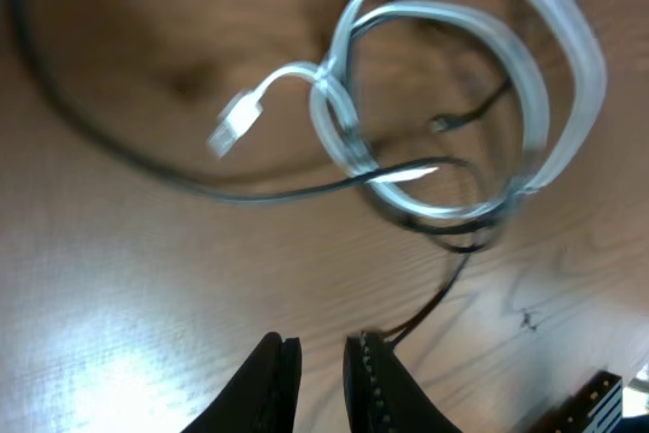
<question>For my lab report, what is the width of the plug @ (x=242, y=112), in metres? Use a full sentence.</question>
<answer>Side to side, the width of the plug @ (x=242, y=112) is about 0.016 m.</answer>
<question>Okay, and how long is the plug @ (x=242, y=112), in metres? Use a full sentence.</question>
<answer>Tip to tip, the plug @ (x=242, y=112) measures about 0.041 m.</answer>
